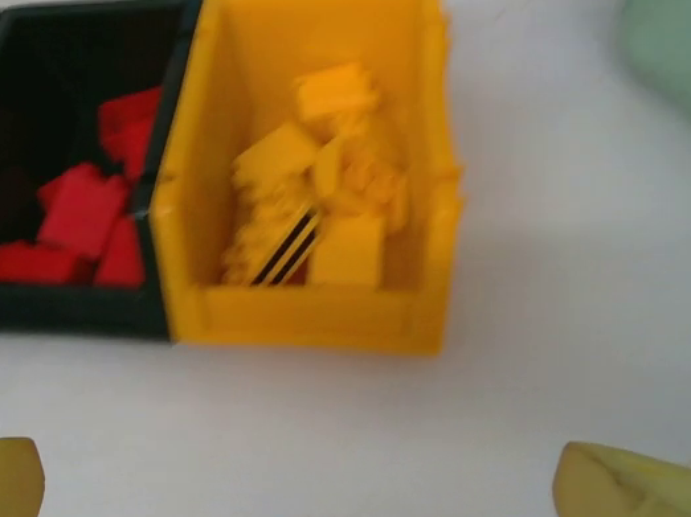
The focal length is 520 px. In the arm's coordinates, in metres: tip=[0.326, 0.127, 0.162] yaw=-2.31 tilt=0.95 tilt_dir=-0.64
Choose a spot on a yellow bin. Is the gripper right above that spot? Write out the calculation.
Yellow bin: at (307, 323)
Spot straight below the gripper: (343, 514)
Gap right in the picture: about -0.011 m
Gap up in the picture: about 0.075 m
Picture right, in the arm's axes = (cos(yaw), sin(yaw)) = (cos(-2.31), sin(-2.31)) = (-0.674, -0.739)
Picture up, in the arm's axes = (-sin(yaw), cos(yaw)) = (0.739, -0.674)
Move = gap right * picture right + gap up * picture up = -0.011 * (-0.674, -0.739) + 0.075 * (0.739, -0.674) = (0.063, -0.042) m
Target = tip + move = (0.326, 0.127) + (0.063, -0.042) = (0.389, 0.085) m
Distance to move = sqrt(0.063^2 + (-0.042)^2) = 0.076 m
Lined up (within 0.02 m)? 0.076 >= 0.02, so no
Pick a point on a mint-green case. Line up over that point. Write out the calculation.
Mint-green case: at (671, 32)
Spot straight below the gripper: (343, 514)
Gap right in the picture: about 0.179 m
Gap up in the picture: about 0.224 m
Picture right, in the arm's axes = (cos(yaw), sin(yaw)) = (cos(-2.31), sin(-2.31)) = (-0.674, -0.739)
Picture up, in the arm's axes = (-sin(yaw), cos(yaw)) = (0.739, -0.674)
Move = gap right * picture right + gap up * picture up = 0.179 * (-0.674, -0.739) + 0.224 * (0.739, -0.674) = (0.045, -0.283) m
Target = tip + move = (0.326, 0.127) + (0.045, -0.283) = (0.371, -0.156) m
Distance to move = sqrt(0.045^2 + (-0.283)^2) = 0.287 m
Lined up before moving (within 0.02 m)? 0.287 >= 0.02, so no
